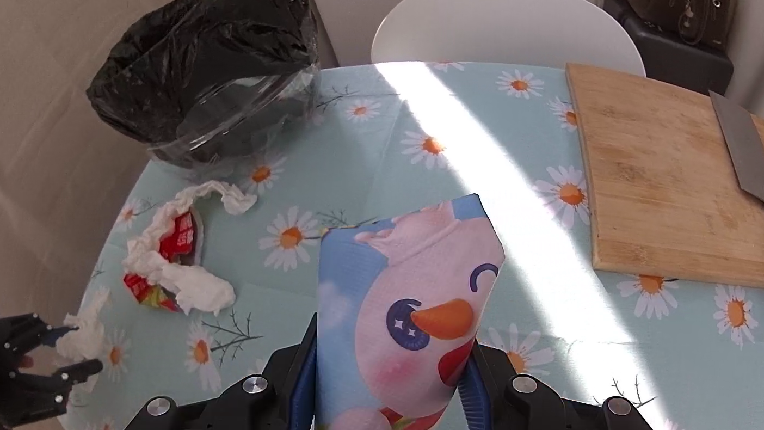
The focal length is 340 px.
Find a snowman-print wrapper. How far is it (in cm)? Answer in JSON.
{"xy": [401, 327], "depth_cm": 8.8}
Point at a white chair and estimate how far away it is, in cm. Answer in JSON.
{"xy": [499, 24], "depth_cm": 37.3}
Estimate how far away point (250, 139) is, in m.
0.305
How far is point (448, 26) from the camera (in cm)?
40.0
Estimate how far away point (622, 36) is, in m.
0.289
